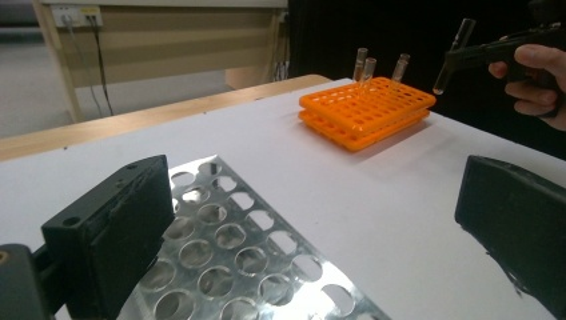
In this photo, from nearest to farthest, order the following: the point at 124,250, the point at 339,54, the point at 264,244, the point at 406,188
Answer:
the point at 124,250 → the point at 264,244 → the point at 406,188 → the point at 339,54

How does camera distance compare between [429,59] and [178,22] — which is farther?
[178,22]

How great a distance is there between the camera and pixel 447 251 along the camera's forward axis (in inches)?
11.45

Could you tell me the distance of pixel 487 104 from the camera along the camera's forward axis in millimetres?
968

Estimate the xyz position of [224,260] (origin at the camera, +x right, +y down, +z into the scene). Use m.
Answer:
(-0.034, 0.059, 0.170)

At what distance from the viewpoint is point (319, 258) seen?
7.11 inches

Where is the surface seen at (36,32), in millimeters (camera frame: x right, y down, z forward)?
(-2769, -1439, 3240)

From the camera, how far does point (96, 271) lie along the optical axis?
0.059 meters

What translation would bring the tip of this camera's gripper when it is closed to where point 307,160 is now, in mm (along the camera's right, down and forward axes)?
(25, -1, 288)

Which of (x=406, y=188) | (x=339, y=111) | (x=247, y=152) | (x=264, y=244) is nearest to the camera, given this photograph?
(x=264, y=244)

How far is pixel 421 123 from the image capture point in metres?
0.539

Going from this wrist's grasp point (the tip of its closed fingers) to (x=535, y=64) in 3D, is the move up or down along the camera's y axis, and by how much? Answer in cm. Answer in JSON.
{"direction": "up", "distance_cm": 11.0}

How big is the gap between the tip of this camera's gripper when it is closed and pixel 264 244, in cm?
9.2

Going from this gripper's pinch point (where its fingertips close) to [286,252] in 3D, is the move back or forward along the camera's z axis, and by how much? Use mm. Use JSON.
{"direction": "forward", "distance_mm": 69}

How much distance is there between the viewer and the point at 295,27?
1485 millimetres

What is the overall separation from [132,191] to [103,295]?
2.4 cm

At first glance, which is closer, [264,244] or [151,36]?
[264,244]

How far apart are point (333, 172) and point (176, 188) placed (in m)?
0.221

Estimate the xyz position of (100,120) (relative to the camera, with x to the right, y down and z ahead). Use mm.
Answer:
(-298, -65, 472)

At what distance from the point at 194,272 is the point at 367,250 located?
181 mm

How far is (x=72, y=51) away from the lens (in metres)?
1.269

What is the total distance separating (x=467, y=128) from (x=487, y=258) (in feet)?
1.076

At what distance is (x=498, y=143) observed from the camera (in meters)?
0.498

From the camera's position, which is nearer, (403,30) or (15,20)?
(403,30)

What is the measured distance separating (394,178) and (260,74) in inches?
69.41

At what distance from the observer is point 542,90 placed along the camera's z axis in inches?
13.91

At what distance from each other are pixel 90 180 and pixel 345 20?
4.320ft
